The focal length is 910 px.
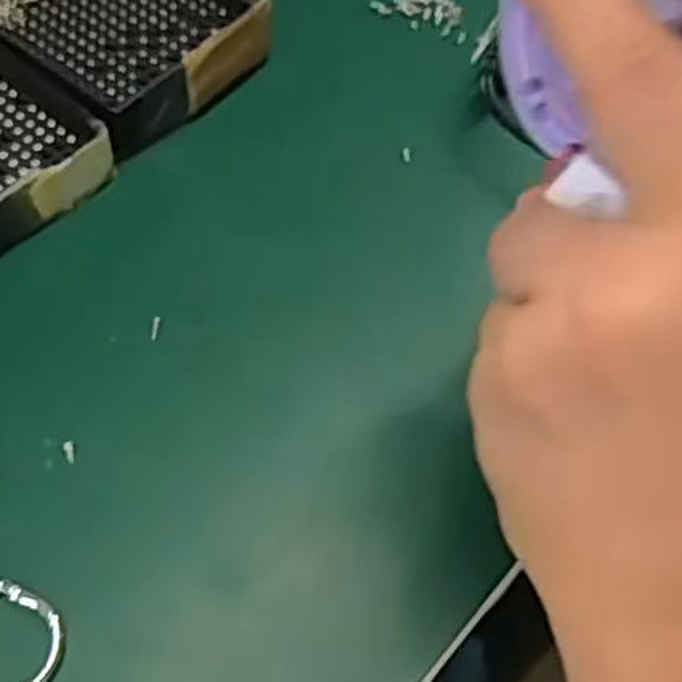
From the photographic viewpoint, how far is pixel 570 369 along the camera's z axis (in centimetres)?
19.5

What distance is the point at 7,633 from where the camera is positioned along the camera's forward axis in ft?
0.822

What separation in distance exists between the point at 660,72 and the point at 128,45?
0.830 feet

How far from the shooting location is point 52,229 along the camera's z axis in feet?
1.113

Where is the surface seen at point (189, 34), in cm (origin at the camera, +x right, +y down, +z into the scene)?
(-6.5, -12.8, 38.5)

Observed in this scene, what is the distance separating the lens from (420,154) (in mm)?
380

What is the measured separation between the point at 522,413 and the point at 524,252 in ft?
0.136

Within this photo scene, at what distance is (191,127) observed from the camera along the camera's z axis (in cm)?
37.9

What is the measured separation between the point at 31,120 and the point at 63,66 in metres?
0.032

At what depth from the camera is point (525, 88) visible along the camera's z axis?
0.243m

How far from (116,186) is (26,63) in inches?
2.33

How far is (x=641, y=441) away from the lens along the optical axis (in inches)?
7.73

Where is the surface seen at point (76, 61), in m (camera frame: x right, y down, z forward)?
(-0.110, -0.115, 0.372)

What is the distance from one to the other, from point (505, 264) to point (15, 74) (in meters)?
0.229

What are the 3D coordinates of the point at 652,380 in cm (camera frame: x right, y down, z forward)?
(6.1, 0.8, 19.0)

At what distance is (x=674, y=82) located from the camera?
189 mm

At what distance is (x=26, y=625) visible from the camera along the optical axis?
25.3 centimetres
